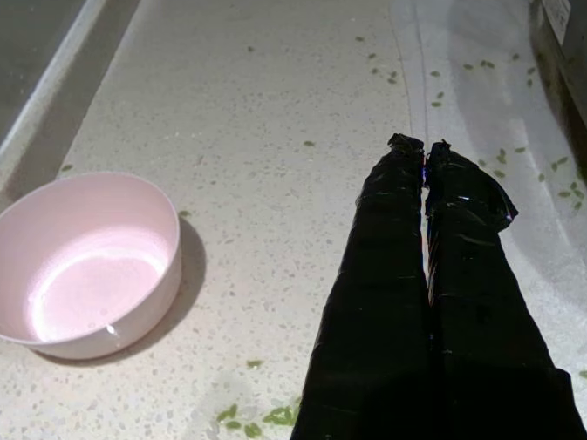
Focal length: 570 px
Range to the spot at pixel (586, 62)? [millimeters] 330 mm
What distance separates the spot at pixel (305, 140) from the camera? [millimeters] 396 mm
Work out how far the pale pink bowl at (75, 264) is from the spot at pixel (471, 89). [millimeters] 299 mm
